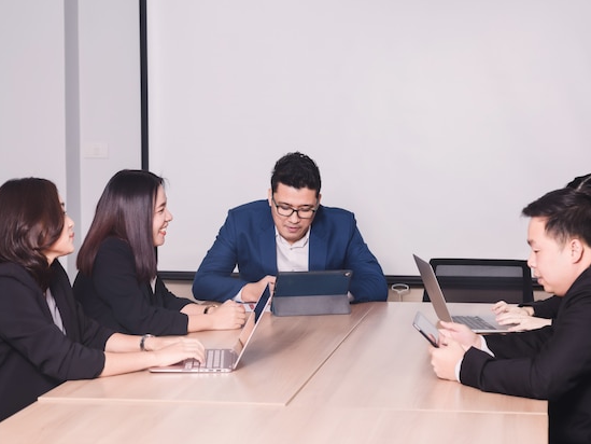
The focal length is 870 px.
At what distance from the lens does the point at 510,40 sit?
470cm

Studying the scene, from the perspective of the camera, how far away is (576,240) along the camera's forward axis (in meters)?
2.35

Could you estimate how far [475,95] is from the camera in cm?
475

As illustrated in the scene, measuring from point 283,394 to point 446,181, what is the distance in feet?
9.13

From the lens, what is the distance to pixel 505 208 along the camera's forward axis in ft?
15.6

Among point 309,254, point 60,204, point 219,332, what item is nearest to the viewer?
point 60,204

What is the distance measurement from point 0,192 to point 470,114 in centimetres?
292

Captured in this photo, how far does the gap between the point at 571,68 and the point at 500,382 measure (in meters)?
2.86

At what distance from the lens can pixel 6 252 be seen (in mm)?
2478

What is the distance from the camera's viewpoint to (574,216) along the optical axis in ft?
7.68

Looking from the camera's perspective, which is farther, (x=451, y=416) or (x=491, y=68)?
(x=491, y=68)

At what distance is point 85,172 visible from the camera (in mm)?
5298

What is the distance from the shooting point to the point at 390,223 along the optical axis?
4856mm

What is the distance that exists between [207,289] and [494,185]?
6.08 ft

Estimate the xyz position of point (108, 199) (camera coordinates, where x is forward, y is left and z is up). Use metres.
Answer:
(3.09, 0.66, 0.08)

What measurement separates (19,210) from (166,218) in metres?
0.77

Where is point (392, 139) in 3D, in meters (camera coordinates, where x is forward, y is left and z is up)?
(4.84, -0.54, 0.46)

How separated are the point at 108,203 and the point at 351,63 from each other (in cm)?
219

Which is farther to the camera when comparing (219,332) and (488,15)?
(488,15)

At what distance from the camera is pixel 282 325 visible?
3.23m

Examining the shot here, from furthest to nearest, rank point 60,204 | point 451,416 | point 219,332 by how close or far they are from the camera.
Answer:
point 219,332
point 60,204
point 451,416

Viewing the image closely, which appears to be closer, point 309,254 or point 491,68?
point 309,254

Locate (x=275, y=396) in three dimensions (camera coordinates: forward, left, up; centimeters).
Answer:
(223, 5, -45)
